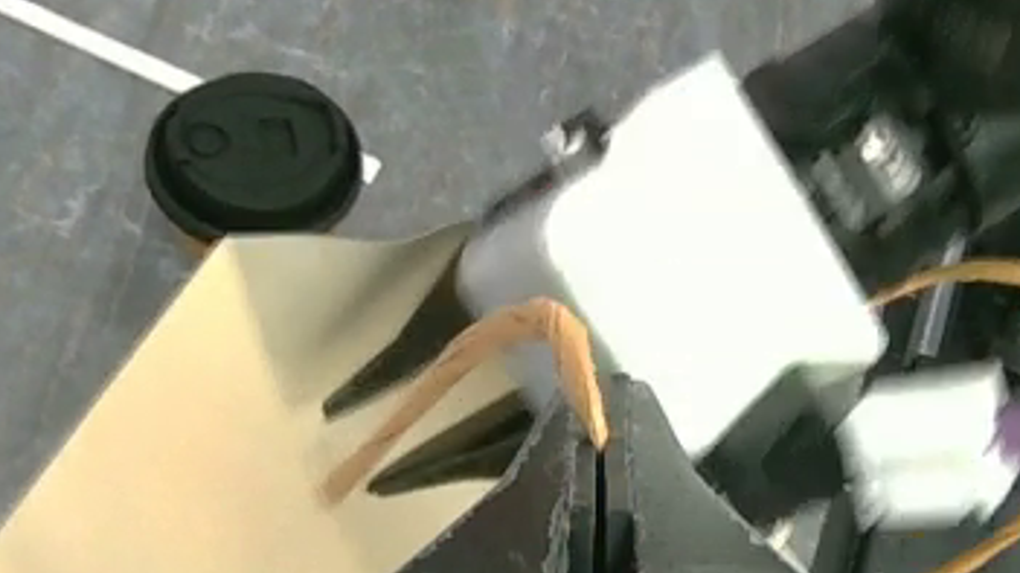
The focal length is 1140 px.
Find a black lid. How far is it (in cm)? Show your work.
Pixel: (262, 149)
Opposite edges: (147, 162), (362, 146)
Apparent size = sqrt((362 - 147)**2 + (162 - 146)**2) = 216 px
Actual size ~ 8.7 cm
Distance = focal length * actual size / apparent size = 1140 * 8.7 / 216 = 45.9 cm
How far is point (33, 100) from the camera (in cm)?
57.5
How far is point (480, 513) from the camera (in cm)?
10.0
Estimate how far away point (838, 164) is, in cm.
23.3
